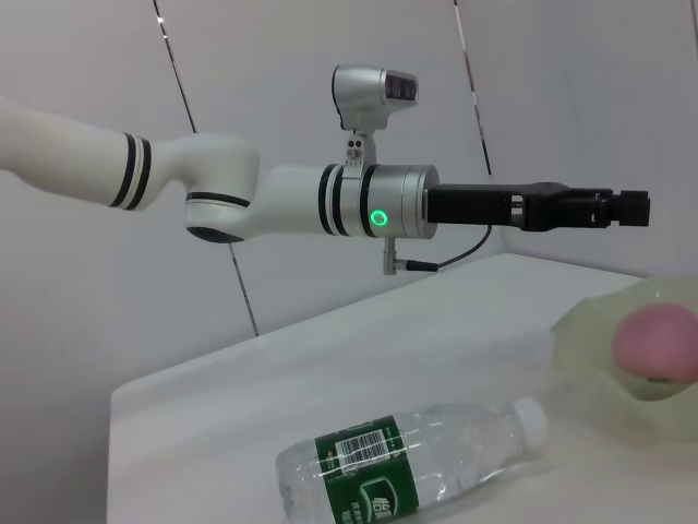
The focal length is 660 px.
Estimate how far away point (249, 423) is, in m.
0.635
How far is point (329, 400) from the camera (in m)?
0.640
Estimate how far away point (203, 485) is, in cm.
53.9
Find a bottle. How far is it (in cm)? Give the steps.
Location: (414, 465)
Opposite edges: (283, 499), (545, 422)
Apparent size = sqrt((545 - 283)^2 + (499 - 422)^2) = 273 px
Physical size ≈ 17.2 cm
Distance = focal length * physical size / apparent size = 660 * 17.2 / 273 = 41.6 cm
